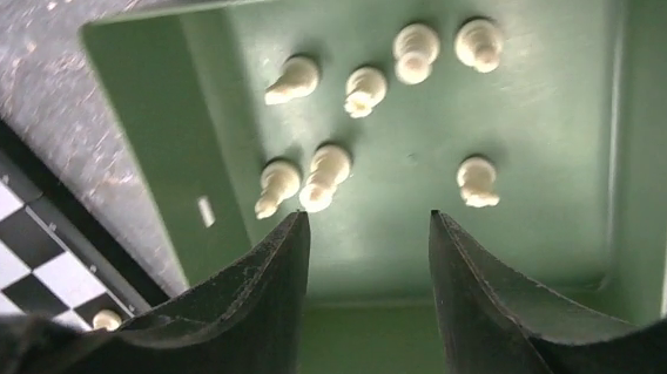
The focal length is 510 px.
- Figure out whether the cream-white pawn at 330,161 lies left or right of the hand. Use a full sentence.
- Compared with the jaws, the cream-white pawn at 330,161 is off to the left.
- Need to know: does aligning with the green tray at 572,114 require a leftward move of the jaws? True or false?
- false
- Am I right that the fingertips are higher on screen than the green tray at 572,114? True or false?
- False.
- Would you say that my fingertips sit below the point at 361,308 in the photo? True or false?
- False.
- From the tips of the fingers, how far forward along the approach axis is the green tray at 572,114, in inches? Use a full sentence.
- Projected onto the approach axis, the distance from the fingertips to the green tray at 572,114 comes to 3.2 in.
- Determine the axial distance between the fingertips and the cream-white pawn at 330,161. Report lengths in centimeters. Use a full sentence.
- In the gripper's forward direction, the gap from the tips to the cream-white pawn at 330,161 measures 7.4 cm.
